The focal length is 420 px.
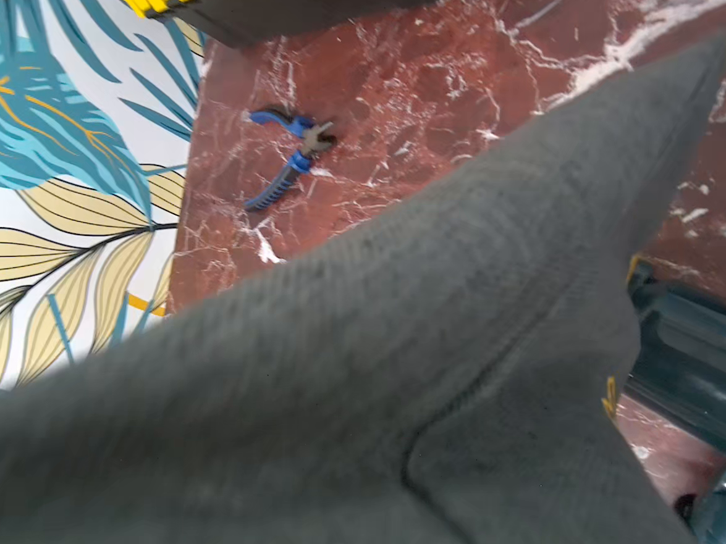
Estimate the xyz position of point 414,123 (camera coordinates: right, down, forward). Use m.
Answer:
(0.045, -0.125, 0.390)

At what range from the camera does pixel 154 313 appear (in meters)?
0.691

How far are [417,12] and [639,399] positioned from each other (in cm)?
35.1

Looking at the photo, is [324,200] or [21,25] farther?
[21,25]

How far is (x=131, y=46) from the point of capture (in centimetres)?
61.9

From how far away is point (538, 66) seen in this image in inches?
12.97

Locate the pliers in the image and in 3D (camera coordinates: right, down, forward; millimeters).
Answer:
(291,164), at (-80, -109, 457)

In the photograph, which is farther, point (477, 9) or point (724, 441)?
point (477, 9)

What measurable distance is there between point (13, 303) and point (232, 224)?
12.61 inches

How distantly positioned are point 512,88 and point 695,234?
0.519ft

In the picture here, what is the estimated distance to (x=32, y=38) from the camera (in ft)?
1.713

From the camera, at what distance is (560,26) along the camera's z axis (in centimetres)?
32.4

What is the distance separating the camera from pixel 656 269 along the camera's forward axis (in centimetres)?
27.3

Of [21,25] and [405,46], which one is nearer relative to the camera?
[405,46]

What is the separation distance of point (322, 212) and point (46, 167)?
0.413 m

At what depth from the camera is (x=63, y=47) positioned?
549mm

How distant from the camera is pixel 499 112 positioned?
1.130 feet

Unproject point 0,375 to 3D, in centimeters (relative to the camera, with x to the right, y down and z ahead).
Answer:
(-49.8, 13.3, 52.9)
